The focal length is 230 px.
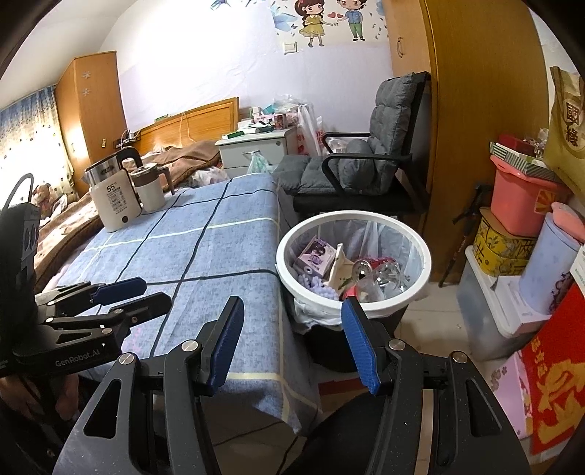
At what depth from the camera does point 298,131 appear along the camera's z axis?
48.07 inches

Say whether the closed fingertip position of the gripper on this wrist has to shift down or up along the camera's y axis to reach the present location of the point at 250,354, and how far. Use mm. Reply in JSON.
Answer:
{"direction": "down", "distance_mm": 78}

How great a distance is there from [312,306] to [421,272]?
16.7cm

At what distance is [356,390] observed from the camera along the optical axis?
0.421 meters

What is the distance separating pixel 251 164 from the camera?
1.110 meters

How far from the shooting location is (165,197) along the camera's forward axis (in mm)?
664

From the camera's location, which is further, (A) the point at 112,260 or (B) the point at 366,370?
(A) the point at 112,260

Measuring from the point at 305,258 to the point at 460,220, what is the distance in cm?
70.2

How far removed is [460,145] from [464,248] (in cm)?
41.6

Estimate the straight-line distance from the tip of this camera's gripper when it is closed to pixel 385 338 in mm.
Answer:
61

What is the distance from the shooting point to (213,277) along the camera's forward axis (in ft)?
1.063

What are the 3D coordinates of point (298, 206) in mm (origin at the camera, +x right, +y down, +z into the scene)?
(26, -135, 767)

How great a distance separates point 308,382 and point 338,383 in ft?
0.496

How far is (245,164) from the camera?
1147 millimetres

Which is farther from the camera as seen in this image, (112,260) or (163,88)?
(163,88)

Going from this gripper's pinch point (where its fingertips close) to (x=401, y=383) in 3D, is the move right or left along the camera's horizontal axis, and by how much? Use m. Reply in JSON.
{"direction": "right", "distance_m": 0.034}

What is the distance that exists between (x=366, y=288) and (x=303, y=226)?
158 millimetres

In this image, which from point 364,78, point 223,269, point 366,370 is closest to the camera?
point 366,370

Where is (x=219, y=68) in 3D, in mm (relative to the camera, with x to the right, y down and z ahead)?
(-535, -1329, 1242)

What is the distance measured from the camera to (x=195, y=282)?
0.314m

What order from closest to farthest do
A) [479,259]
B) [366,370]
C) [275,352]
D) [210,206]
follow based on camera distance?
1. [366,370]
2. [275,352]
3. [210,206]
4. [479,259]

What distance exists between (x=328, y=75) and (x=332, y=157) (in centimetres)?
99.9

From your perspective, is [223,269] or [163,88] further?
[163,88]

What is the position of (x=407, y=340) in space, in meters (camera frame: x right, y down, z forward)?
(0.422, 0.344, 0.688)

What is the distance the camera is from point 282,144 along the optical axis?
1050 mm

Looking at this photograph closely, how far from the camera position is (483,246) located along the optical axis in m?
0.572

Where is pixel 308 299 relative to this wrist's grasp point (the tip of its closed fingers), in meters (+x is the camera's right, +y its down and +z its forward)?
(0.020, 0.029, 0.139)
